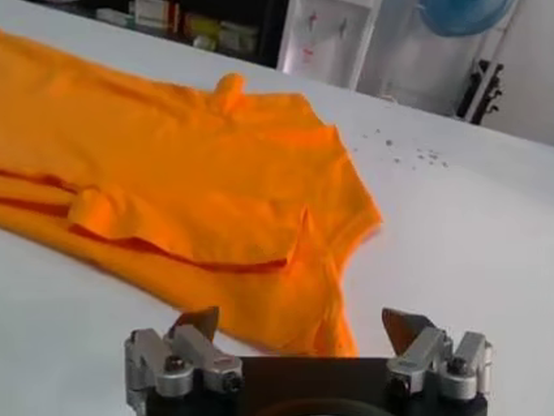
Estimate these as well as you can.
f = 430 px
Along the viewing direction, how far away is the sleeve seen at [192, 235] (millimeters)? 315 mm
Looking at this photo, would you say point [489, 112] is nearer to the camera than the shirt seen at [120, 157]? no
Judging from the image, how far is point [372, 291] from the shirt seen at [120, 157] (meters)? 0.245 m
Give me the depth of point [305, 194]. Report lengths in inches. 15.4 in
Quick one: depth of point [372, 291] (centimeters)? 30.6 cm
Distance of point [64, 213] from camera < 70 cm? yes
